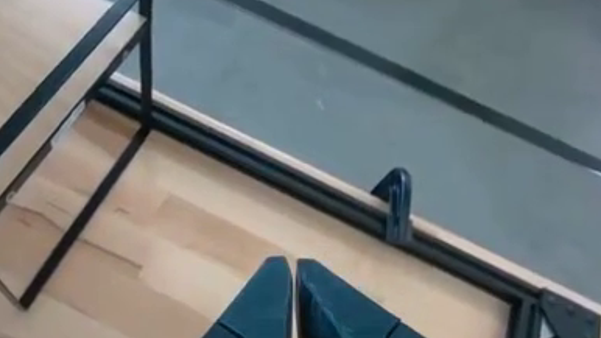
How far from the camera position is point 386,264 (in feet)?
1.594

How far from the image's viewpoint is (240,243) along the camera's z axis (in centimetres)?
45.7

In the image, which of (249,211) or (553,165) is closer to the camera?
(249,211)

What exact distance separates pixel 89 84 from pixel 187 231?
0.169m

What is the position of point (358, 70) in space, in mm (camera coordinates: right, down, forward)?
(222, -379, 2022)

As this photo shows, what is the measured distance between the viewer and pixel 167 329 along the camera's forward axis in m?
0.402

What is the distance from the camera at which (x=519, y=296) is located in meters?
0.491

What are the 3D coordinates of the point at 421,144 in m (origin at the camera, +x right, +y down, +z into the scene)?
(0.438, -0.090, 1.916)

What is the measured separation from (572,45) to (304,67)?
1.319 meters

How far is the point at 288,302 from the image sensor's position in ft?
0.270

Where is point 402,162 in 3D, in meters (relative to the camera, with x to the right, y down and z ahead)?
(0.359, -0.020, 1.853)

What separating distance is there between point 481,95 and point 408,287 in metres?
1.806

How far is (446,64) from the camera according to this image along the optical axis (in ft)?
7.098

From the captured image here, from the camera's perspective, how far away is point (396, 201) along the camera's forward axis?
0.491 metres

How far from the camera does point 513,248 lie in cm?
178.6

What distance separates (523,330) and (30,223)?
45.3 centimetres

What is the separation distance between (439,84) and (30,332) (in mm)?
1941

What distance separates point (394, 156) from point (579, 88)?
3.343ft

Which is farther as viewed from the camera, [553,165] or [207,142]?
[553,165]

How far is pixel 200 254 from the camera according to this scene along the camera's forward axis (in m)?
0.442

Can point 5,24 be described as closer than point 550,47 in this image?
Yes

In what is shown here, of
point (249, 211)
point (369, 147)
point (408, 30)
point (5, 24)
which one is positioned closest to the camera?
point (5, 24)

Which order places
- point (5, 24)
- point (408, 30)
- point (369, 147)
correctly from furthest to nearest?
1. point (408, 30)
2. point (369, 147)
3. point (5, 24)
